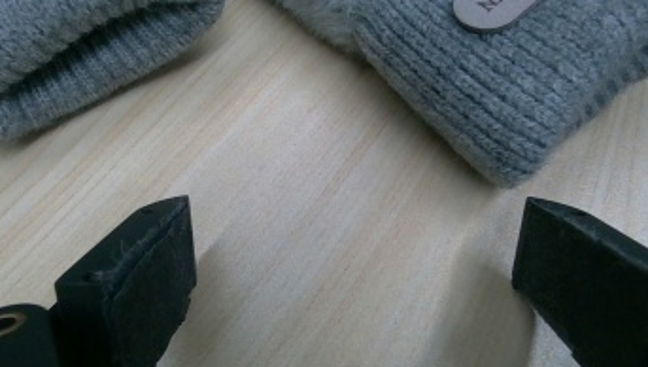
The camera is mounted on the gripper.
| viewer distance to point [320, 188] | 0.117 m |
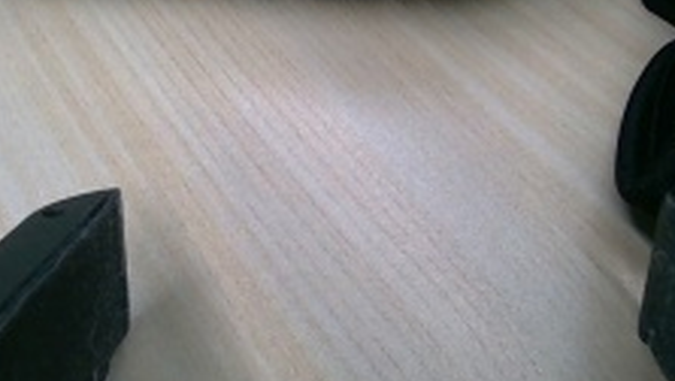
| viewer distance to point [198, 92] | 0.124 m |
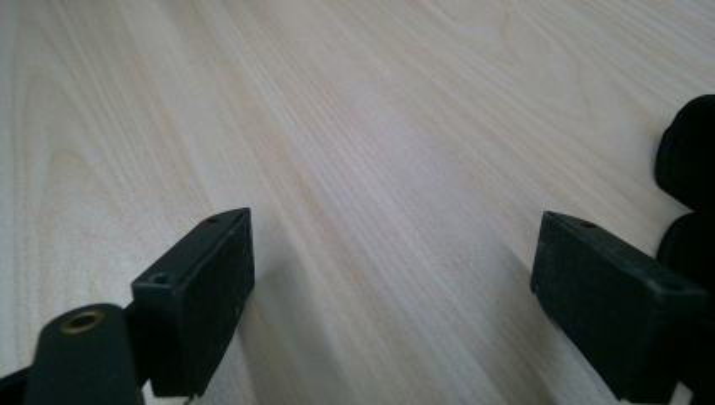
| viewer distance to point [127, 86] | 0.141 m |
